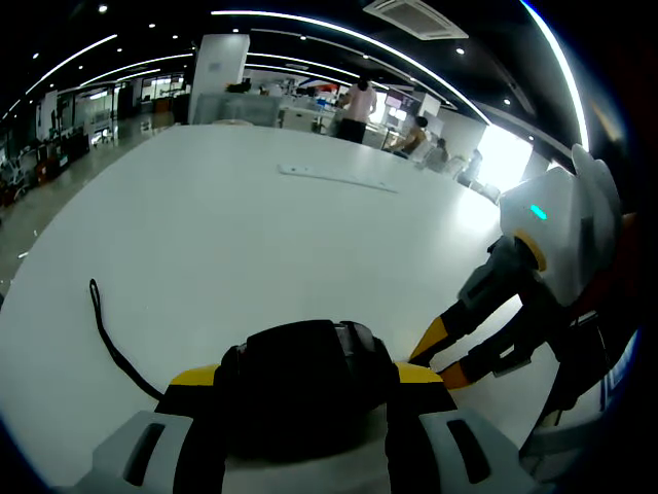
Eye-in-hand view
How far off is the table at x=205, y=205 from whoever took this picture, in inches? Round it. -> Looks like 10 in.
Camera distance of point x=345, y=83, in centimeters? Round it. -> 425 cm from the camera.
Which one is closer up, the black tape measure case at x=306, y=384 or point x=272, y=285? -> The black tape measure case at x=306, y=384 is closer to the camera.
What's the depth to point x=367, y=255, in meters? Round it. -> It's roughly 0.27 m from the lens.
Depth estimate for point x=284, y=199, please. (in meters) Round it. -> 0.33 m.
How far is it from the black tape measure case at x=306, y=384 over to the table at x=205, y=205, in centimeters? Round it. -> 28 cm
